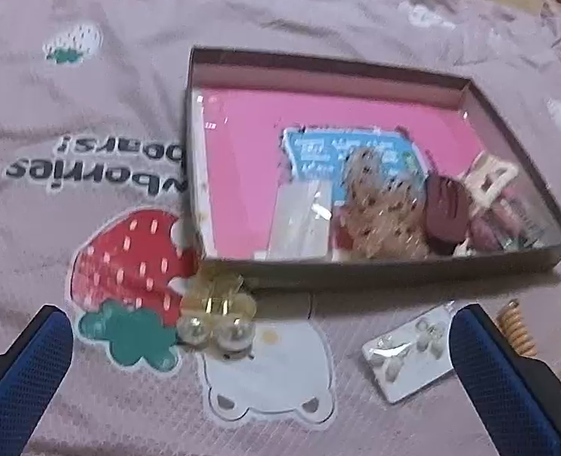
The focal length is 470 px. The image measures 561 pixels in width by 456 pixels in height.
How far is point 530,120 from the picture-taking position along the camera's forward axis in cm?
48.4

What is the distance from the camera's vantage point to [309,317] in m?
0.28

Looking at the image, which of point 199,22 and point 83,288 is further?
point 199,22

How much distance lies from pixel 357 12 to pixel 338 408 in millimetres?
498

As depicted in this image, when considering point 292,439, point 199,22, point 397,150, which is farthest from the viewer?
point 199,22

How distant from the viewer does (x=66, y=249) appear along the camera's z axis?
0.27 m

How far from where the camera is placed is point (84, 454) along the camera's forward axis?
0.20 meters

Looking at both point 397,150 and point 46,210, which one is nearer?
point 46,210

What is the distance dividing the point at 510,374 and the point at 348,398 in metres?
0.18

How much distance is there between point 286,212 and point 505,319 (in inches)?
6.87

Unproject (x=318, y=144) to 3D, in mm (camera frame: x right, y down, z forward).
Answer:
(32, -70, 385)

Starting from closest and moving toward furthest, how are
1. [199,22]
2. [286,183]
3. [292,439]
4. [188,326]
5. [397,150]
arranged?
1. [292,439]
2. [188,326]
3. [286,183]
4. [397,150]
5. [199,22]

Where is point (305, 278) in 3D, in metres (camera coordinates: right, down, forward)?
(0.015, 0.030, 0.275)

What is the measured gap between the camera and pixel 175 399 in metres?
0.23

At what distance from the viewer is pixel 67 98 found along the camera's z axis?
349 mm

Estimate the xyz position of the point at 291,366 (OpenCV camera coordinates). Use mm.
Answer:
(7, 79, 258)

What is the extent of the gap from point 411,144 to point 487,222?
112mm

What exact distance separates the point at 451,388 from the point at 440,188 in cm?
15.6

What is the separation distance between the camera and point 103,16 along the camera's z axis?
437 mm

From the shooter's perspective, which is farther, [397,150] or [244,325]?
[397,150]

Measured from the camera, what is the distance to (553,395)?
7.5cm

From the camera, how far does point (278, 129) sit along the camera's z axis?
1.283ft

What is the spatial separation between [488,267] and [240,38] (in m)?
0.33
